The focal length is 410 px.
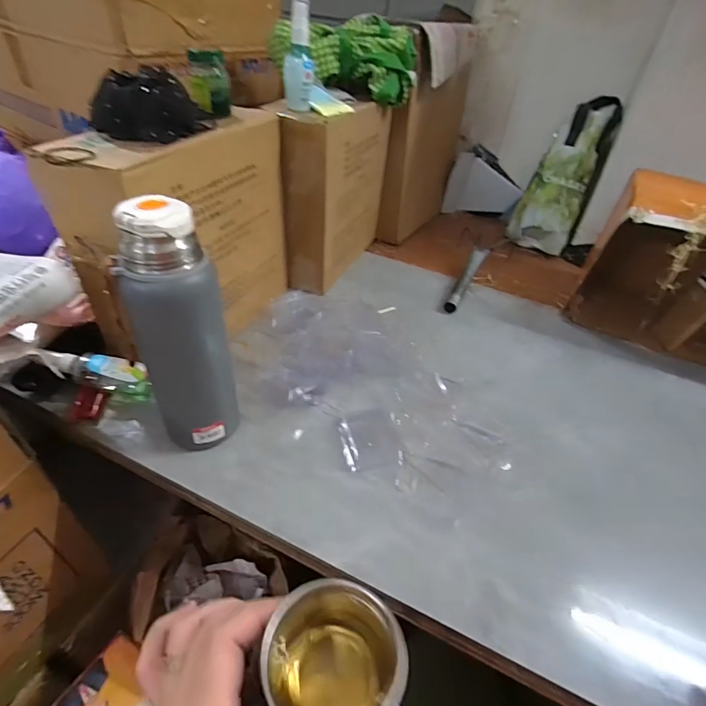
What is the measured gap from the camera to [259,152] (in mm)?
561

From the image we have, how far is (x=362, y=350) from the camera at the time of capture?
0.602 m

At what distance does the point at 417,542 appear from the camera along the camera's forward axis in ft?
1.339

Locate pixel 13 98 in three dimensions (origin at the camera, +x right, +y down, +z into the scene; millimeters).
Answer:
(-707, -527, 891)

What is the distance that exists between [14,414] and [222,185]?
1.503 feet

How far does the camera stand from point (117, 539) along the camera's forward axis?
0.691m

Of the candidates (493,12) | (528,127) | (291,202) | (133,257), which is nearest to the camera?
(133,257)

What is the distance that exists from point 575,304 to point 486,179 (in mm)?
490

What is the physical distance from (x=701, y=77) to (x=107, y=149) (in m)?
1.012

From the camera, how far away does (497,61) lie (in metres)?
0.991

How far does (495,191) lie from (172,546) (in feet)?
3.617

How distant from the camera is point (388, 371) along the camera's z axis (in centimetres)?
57.6

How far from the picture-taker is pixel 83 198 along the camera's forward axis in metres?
0.407

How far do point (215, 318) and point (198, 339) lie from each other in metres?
0.025

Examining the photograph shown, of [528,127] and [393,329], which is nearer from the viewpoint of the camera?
[393,329]

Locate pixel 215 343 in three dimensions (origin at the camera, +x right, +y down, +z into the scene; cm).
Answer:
(-13.7, -0.8, 41.7)

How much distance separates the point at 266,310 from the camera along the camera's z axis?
2.248 feet

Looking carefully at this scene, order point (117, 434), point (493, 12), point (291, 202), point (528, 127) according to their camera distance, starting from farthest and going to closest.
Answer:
point (528, 127) > point (493, 12) > point (291, 202) > point (117, 434)

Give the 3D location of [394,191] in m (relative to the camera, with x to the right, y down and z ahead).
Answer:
(0.088, -0.341, 0.886)

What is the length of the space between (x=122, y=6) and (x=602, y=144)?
3.027 feet

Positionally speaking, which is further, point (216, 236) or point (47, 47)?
point (47, 47)

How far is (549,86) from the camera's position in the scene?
982 millimetres

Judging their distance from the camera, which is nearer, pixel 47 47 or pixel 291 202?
pixel 291 202
